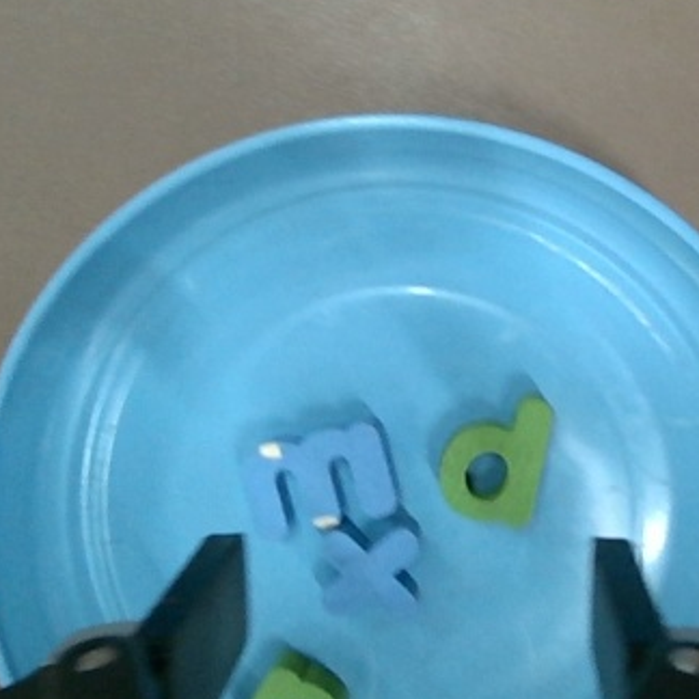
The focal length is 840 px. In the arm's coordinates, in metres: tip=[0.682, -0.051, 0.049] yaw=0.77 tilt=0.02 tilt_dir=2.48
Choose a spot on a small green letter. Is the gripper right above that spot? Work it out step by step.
Small green letter: at (492, 462)
Spot straight below the gripper: (428, 522)
Gap right in the image ≈ 0.017 m
Gap up in the image ≈ 0.016 m
Image right, in the arm's axes = (cos(yaw), sin(yaw)) = (cos(0.77), sin(0.77)) = (0.718, 0.696)
Image up, in the arm's axes = (-sin(yaw), cos(yaw)) = (-0.696, 0.718)
Move = gap right × image right + gap up × image up = 0.017 × (0.718, 0.696) + 0.016 × (-0.696, 0.718) = (0.001, 0.023) m
New position = tip + move = (0.682, -0.051) + (0.001, 0.023) = (0.683, -0.028) m
Length of the move = √(0.001² + 0.023²) = 0.023 m
Lined up (within 0.02 m)? 0.023 ≥ 0.02, so no
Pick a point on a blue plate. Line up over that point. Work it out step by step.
Blue plate: at (402, 277)
Spot straight below the gripper: (428, 522)
Gap right in the image ≈ -0.005 m
Gap up in the image ≈ 0.063 m
Image right, in the arm's axes = (cos(yaw), sin(yaw)) = (cos(0.77), sin(0.77)) = (0.718, 0.696)
Image up, in the arm's axes = (-sin(yaw), cos(yaw)) = (-0.696, 0.718)
Move = gap right × image right + gap up × image up = -0.005 × (0.718, 0.696) + 0.063 × (-0.696, 0.718) = (-0.047, 0.042) m
New position = tip + move = (0.682, -0.051) + (-0.047, 0.042) = (0.635, -0.009) m
Length of the move = √((-0.047)² + 0.042²) = 0.063 m
Already lined up (within 0.02 m)? 0.063 ≥ 0.02, so no
